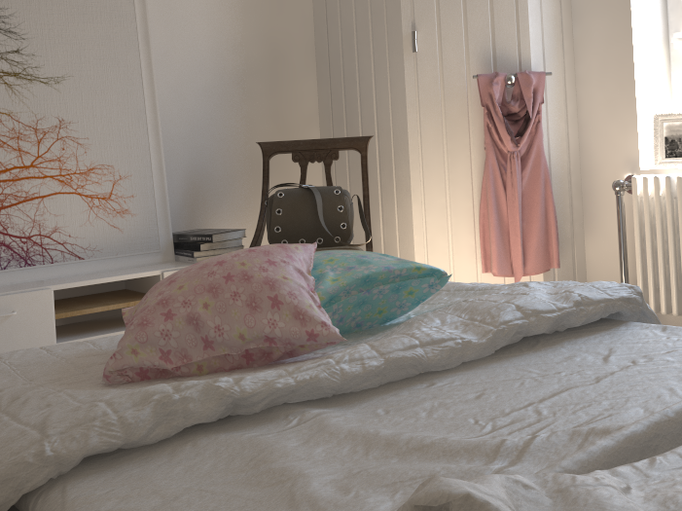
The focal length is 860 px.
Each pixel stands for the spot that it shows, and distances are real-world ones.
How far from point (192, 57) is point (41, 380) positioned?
2359 mm

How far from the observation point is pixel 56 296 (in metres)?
3.26

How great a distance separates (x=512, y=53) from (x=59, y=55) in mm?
1743

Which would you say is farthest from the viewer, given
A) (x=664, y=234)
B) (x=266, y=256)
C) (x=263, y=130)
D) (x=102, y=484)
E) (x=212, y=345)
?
(x=263, y=130)

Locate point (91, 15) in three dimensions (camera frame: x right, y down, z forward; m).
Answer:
(-0.94, -0.91, 3.21)

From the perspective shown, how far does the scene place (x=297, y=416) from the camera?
1.17m

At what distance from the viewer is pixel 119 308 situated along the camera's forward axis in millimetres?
3078

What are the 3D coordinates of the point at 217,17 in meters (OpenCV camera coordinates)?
(-0.53, -1.01, 3.59)

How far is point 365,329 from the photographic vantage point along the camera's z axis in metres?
1.67

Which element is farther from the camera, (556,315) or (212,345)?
(556,315)

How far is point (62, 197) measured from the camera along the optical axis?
3.13m

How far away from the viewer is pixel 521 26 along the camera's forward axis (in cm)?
336

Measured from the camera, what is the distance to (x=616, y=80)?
11.1 ft

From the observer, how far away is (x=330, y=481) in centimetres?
95

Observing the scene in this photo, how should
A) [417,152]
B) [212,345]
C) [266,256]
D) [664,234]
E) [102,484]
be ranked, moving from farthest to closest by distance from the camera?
1. [417,152]
2. [664,234]
3. [266,256]
4. [212,345]
5. [102,484]

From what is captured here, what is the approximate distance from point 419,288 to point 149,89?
202cm

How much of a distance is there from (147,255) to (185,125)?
0.58 m

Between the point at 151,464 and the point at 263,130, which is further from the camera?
the point at 263,130

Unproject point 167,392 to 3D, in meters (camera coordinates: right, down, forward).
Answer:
(-0.22, 0.17, 1.12)

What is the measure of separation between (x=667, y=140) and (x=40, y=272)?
2404 millimetres

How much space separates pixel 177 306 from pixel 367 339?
0.35 meters

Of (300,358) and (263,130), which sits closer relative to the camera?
(300,358)

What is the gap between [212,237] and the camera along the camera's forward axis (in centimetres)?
327
